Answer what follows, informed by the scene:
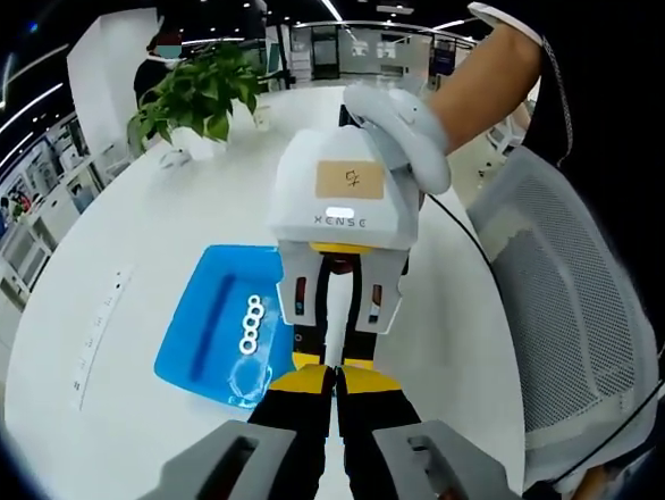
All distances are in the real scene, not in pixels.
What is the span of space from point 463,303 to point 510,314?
107 millimetres

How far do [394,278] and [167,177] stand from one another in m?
0.691

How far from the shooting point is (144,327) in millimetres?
241

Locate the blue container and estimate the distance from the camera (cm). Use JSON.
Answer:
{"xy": [198, 338], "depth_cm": 22.7}

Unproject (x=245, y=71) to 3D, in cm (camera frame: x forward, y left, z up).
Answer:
(45.2, 21.7, 45.5)

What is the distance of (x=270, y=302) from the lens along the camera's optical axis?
0.267 meters

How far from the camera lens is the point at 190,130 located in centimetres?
51.0

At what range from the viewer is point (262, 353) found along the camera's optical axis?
0.224 m

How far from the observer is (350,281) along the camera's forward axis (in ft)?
0.946

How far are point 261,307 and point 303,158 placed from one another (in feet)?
0.685

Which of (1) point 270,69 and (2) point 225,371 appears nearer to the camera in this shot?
(2) point 225,371

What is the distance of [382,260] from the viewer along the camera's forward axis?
153 mm

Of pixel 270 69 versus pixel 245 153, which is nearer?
pixel 245 153

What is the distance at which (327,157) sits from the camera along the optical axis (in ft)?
0.295

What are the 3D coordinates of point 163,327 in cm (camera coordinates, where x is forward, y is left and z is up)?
(24.4, 22.0, -9.9)

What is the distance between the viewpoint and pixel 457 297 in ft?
0.865

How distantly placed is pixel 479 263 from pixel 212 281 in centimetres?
36.1

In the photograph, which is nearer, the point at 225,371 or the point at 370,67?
the point at 225,371
